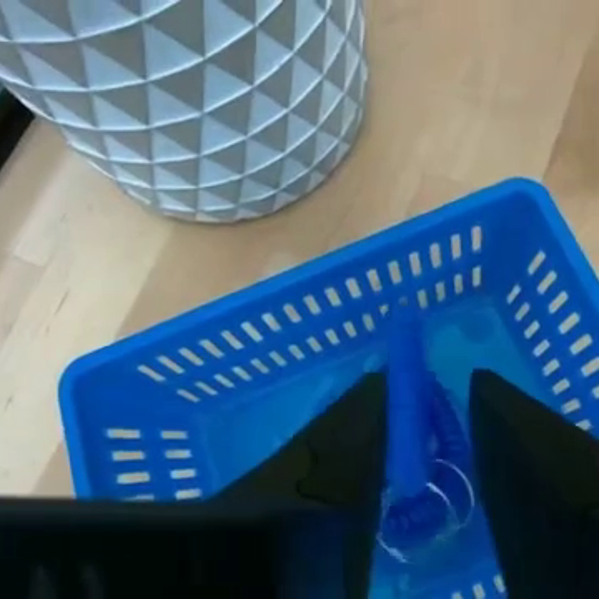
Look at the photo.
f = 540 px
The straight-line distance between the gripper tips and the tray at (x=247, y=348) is 8 cm.
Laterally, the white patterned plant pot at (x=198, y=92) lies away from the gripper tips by 6 cm to the left.
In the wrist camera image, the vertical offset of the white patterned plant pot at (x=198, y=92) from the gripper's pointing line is 6 cm up.
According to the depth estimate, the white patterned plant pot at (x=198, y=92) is 16 cm from the camera.
